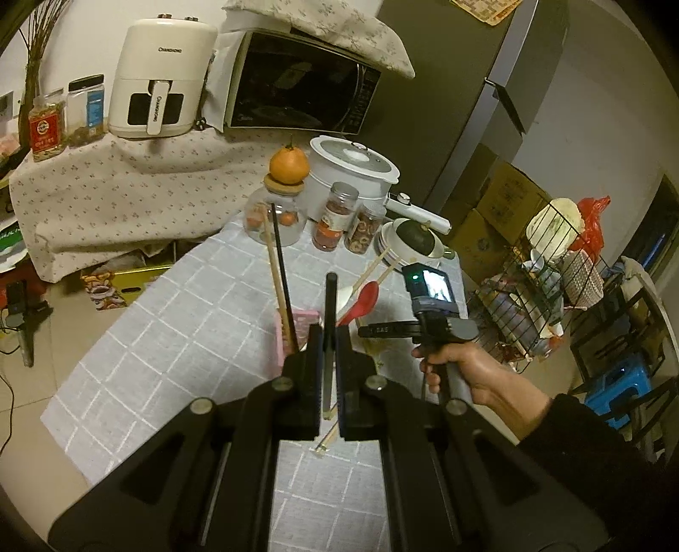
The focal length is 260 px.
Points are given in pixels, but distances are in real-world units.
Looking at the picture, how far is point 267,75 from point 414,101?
1.838ft

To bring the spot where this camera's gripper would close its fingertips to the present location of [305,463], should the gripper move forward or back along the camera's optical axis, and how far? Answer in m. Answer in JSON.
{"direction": "forward", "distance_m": 0.132}

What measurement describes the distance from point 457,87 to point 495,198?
2.002 feet

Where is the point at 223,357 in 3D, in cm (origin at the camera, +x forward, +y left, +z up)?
(33.4, 14.8, -12.7)

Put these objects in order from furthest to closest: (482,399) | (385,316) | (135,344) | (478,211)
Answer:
(478,211), (385,316), (135,344), (482,399)

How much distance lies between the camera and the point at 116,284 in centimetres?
49.0

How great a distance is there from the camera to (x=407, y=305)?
53.8 centimetres

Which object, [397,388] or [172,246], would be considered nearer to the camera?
[397,388]

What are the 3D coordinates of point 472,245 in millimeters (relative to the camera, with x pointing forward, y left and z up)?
(1188, -737, 114)

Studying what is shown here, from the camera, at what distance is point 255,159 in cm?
66.3

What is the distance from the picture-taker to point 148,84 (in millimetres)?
340

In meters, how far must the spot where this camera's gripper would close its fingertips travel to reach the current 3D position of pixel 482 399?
0.25

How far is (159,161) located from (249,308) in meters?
0.41

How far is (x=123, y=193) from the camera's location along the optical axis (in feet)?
1.48

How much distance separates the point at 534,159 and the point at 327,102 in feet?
4.38

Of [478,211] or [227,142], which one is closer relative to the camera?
[227,142]

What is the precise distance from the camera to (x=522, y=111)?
0.73 m

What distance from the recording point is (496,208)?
3.380ft

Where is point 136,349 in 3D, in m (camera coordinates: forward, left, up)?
(0.284, 0.273, -0.117)

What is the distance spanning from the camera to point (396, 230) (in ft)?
1.95

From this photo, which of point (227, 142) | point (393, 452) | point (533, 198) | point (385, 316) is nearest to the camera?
point (393, 452)

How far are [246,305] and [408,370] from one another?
0.978 feet

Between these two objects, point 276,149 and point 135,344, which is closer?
point 135,344

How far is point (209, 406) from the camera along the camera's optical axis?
6.4 centimetres

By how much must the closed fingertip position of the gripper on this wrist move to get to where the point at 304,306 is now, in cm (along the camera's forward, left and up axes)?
(32.0, 4.1, -3.3)

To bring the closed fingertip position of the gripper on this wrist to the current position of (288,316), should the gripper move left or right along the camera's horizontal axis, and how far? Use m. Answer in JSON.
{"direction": "left", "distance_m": 0.047}

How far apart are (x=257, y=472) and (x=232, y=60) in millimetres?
652
